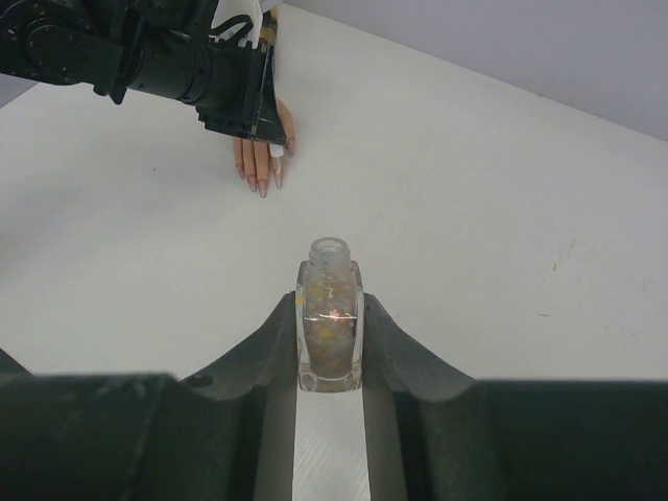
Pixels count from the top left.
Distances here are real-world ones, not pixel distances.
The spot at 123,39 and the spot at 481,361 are 427mm apart.
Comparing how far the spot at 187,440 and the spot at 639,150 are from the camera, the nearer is the spot at 187,440.
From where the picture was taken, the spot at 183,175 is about 551mm away.
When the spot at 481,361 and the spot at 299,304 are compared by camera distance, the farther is the spot at 481,361.
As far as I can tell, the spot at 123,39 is 295mm from the camera.
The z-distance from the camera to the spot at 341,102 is 622mm.
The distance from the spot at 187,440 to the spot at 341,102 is 631mm.
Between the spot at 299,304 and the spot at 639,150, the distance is 649mm.
